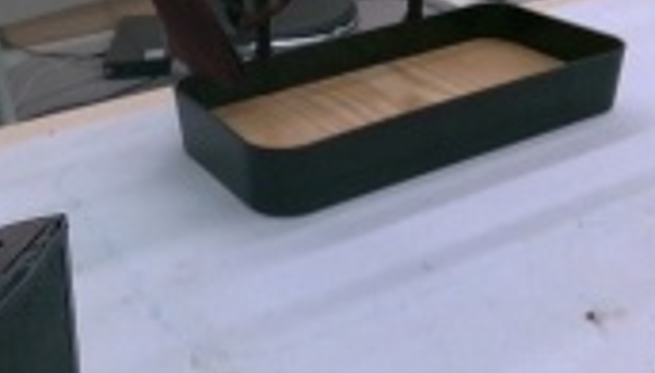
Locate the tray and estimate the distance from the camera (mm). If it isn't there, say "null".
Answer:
<405, 116>, 334 mm
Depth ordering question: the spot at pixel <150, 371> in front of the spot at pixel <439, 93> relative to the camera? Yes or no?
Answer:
yes
